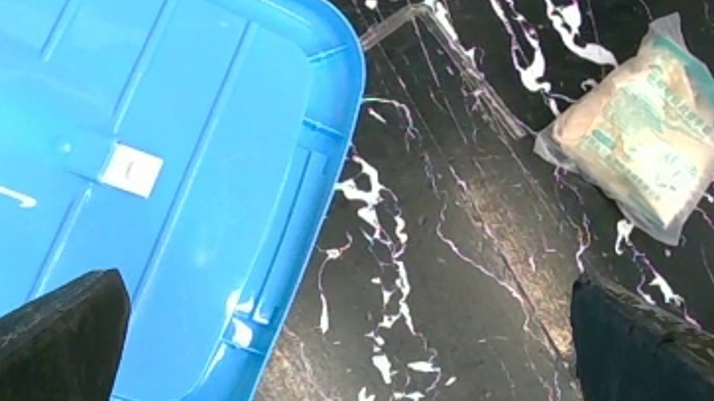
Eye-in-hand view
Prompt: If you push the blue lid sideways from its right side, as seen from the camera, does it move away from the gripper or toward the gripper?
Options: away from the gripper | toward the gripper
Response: away from the gripper

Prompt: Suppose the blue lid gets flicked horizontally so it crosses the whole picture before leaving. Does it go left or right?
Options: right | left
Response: right

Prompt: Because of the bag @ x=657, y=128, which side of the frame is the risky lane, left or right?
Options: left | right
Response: right

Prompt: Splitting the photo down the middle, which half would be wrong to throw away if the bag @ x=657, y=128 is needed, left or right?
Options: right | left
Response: right

